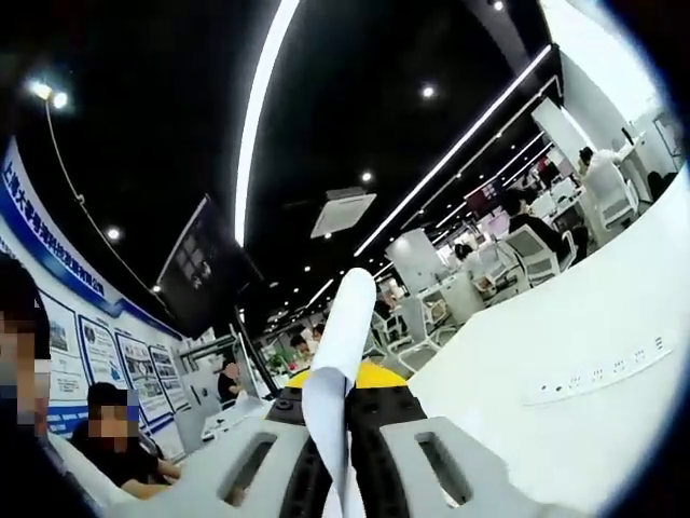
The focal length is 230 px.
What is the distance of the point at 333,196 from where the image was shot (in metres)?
3.125

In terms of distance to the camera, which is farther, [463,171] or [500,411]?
[463,171]

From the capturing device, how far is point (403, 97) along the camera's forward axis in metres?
2.237

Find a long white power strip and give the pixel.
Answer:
[598,370]

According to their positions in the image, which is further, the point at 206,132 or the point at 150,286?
the point at 150,286

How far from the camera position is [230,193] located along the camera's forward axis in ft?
8.014

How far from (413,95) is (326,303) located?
504.5cm

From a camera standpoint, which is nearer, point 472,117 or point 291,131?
point 291,131

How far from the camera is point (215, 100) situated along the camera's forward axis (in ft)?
4.401

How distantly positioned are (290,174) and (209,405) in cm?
428.2

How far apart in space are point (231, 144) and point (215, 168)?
346mm

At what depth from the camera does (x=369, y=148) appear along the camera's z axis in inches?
115.92

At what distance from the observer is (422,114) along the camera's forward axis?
8.655 ft

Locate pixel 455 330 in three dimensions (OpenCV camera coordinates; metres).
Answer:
(1.762, 1.102, 3.213)

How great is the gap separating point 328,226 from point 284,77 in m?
2.468

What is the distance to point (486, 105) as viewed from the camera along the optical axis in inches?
106.05

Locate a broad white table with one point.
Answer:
(561, 324)

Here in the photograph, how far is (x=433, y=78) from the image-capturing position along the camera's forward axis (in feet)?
6.608

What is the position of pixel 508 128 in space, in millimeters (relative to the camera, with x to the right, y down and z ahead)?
(3834, -3127, 3608)
